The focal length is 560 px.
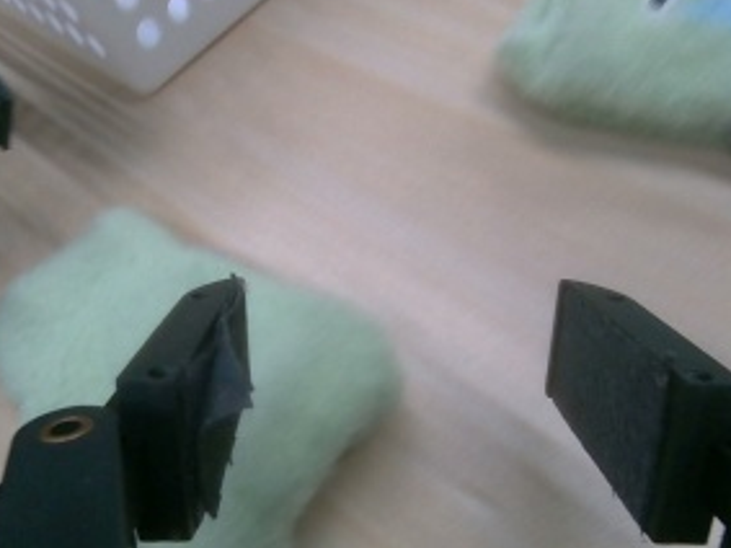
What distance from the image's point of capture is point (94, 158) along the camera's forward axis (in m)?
0.204

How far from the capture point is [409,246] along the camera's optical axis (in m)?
0.161

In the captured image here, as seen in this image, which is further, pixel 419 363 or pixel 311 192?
pixel 311 192

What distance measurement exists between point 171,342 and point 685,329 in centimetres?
11.9

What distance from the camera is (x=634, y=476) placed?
7.6cm

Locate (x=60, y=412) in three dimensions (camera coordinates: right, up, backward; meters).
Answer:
(-0.036, -0.016, -0.064)

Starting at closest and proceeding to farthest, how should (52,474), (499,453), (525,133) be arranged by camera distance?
1. (52,474)
2. (499,453)
3. (525,133)

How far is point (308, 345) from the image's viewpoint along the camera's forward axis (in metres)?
0.137

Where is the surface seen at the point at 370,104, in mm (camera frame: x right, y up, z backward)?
(2, 58, -192)

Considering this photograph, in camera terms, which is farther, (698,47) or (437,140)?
(437,140)

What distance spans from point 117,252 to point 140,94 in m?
0.084

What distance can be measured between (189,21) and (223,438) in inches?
7.01

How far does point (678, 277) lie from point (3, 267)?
20.5 cm

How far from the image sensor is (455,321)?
14.7 centimetres

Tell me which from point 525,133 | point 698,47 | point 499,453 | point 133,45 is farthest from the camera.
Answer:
point 133,45

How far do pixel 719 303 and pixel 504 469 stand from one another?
0.066m

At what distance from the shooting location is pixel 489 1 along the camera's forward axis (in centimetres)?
20.7

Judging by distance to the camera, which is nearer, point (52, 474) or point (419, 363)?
point (52, 474)

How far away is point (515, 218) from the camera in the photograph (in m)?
0.159

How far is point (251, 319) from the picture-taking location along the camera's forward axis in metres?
0.139

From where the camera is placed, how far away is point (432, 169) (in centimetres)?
17.3

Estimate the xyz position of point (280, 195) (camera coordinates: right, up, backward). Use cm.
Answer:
(-2.7, 2.5, -17.9)

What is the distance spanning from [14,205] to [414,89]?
0.490ft
